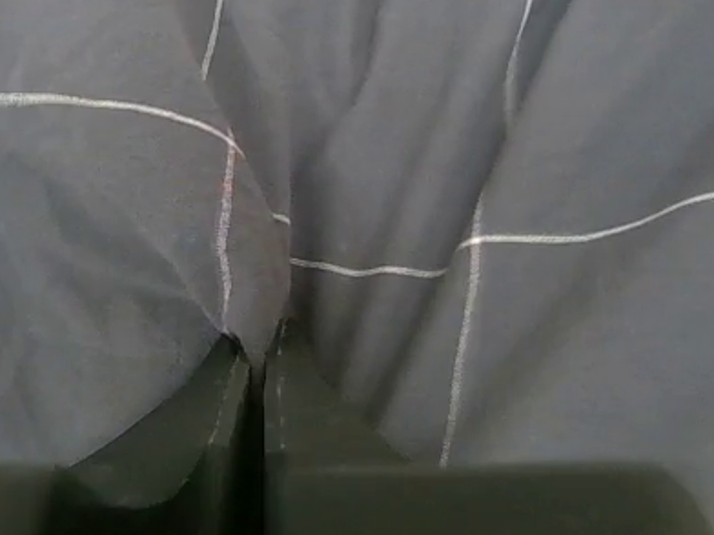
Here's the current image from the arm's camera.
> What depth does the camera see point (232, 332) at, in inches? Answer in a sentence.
From the viewpoint of this photo, point (232, 332) is 5.3 in away.
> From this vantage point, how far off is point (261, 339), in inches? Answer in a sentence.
The depth of point (261, 339) is 5.1 in.
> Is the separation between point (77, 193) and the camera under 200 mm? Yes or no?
yes
